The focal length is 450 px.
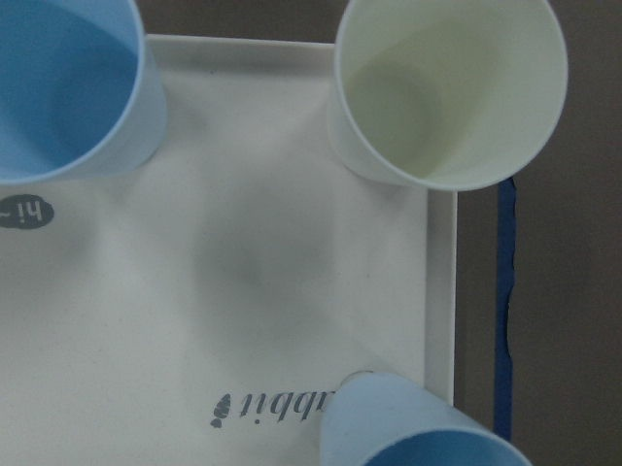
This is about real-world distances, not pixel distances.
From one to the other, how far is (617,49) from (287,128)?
0.184m

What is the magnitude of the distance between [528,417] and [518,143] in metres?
0.158

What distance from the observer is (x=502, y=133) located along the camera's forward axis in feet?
0.561

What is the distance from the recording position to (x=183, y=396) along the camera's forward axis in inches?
8.55

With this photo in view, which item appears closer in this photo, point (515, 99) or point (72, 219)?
point (515, 99)

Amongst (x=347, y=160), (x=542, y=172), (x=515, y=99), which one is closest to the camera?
(x=515, y=99)

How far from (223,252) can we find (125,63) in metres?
0.096

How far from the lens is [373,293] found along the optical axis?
22.5cm

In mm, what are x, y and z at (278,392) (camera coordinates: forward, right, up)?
(222, -16, -77)

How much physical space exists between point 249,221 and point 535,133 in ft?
0.418

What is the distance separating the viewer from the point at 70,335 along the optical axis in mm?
211

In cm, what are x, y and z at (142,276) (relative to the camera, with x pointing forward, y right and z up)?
(21.4, -8.0, -1.9)

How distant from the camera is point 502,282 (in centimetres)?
23.7

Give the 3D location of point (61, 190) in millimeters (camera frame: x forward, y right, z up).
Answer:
(208, -115, 21)

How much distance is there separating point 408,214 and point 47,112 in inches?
6.84

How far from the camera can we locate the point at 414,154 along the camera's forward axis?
221 mm

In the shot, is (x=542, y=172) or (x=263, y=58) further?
(x=542, y=172)

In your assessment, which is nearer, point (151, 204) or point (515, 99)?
point (515, 99)

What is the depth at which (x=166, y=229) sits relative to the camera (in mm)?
214

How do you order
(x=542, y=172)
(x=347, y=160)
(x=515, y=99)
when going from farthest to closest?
(x=542, y=172) > (x=347, y=160) > (x=515, y=99)

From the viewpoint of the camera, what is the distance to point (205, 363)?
0.715ft

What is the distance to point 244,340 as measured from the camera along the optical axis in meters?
0.220

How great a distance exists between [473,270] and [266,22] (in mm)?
162
